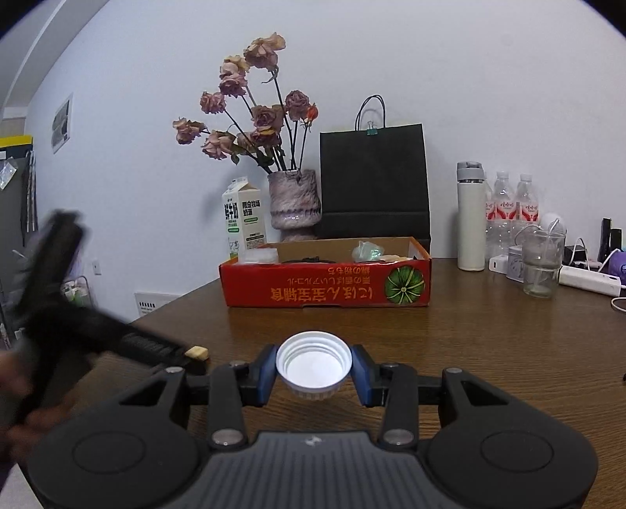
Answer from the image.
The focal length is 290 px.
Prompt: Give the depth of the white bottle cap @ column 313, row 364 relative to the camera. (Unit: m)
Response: Depth: 0.126 metres.

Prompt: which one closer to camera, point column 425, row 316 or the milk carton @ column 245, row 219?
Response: The closer one is point column 425, row 316.

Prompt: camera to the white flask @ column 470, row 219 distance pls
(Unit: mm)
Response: I'd estimate 529 millimetres.

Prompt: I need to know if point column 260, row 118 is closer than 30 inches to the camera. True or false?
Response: True

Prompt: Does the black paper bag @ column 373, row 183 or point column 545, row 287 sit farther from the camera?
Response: That's the black paper bag @ column 373, row 183.

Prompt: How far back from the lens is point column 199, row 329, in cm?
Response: The camera is 38.8 centimetres from point column 199, row 329.

